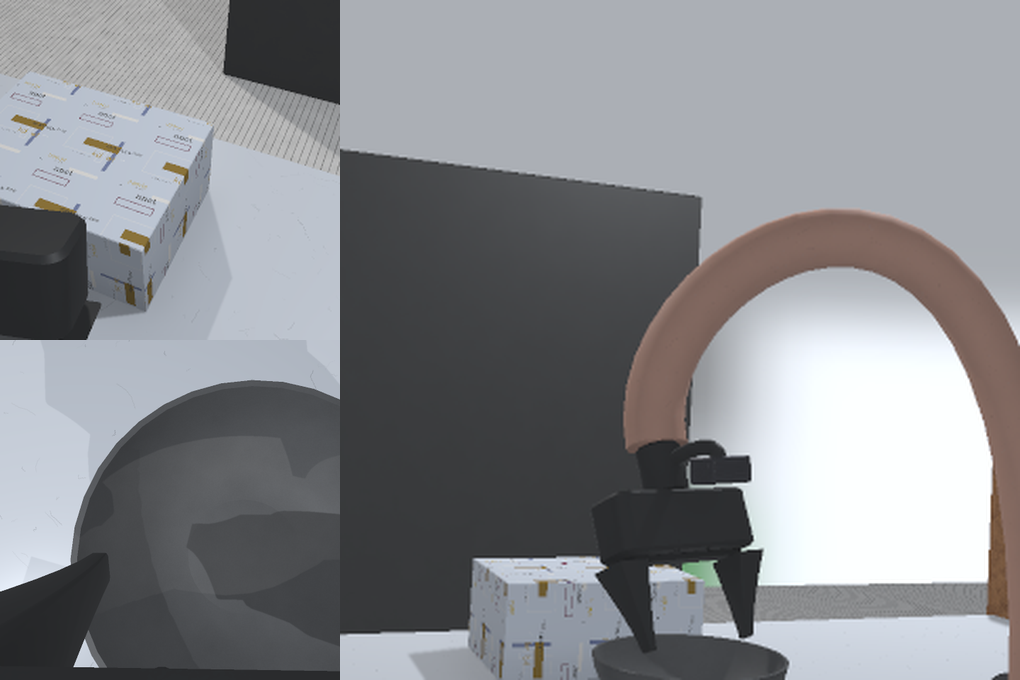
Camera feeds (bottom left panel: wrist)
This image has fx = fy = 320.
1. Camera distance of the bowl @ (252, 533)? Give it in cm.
The camera is 18.5 centimetres from the bowl @ (252, 533).
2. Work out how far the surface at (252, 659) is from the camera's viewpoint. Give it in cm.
Looks like 16.9 centimetres.
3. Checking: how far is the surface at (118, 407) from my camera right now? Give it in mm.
About 209 millimetres from the camera.
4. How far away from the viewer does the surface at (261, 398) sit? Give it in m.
Around 0.152 metres.
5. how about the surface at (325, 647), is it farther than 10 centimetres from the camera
Yes.
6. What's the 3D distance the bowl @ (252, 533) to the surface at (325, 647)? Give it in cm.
~7.2 centimetres
